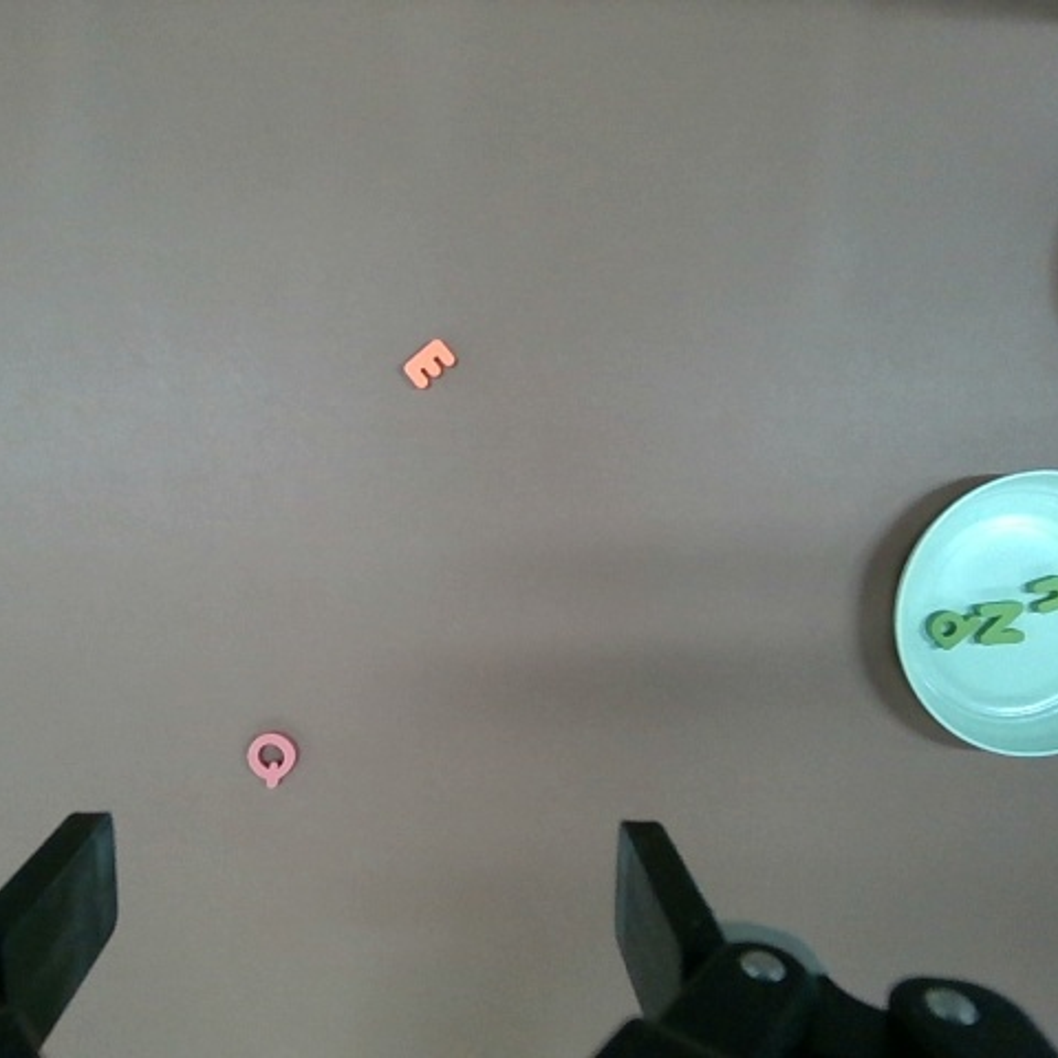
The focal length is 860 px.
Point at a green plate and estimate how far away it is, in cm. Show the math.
Position in the image: (1039, 695)
Opposite edges: (1007, 477), (1007, 752)
Apparent size = 752 - 477 = 275 px
Real size ≈ 19.3 cm
Distance = focal length × real size / apparent size = 860 × 19.3 / 275 = 60.4 cm
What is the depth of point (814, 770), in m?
0.610
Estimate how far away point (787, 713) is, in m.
0.607
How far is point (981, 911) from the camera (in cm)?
62.1
